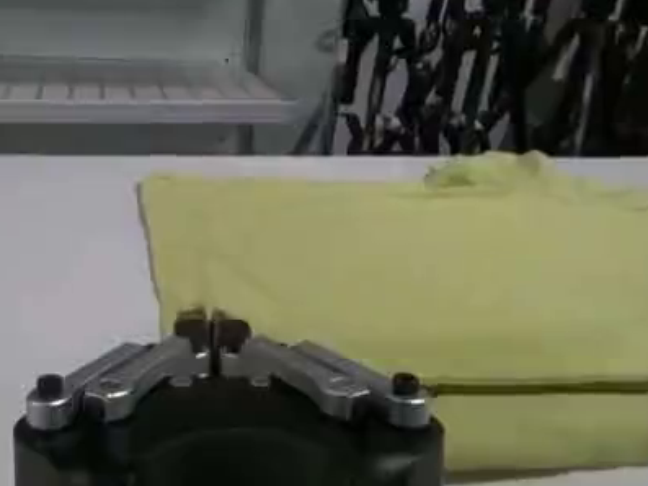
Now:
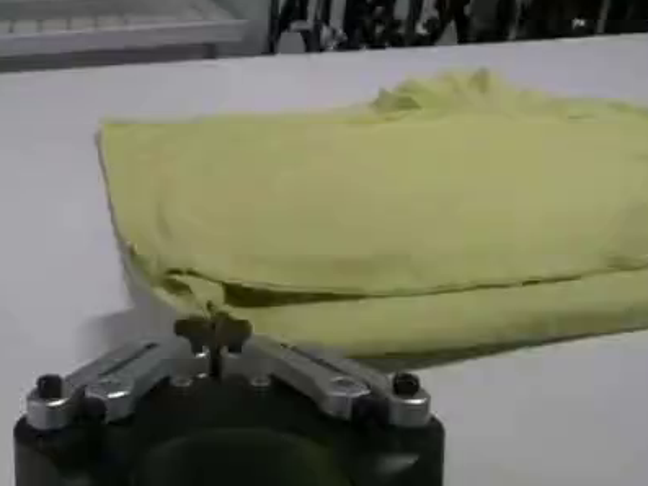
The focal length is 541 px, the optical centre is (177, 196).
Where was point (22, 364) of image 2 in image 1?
out of view
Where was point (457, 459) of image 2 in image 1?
out of view
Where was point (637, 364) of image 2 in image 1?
out of view
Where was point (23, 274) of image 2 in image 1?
out of view
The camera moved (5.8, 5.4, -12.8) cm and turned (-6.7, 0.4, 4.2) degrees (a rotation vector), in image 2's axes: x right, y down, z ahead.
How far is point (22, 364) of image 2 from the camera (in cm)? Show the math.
In image 1: out of view, so can't triangulate
Depth by eye ~ 25.0 cm
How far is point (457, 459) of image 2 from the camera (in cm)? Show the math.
In image 1: out of view, so can't triangulate
Depth by eye ~ 20.6 cm
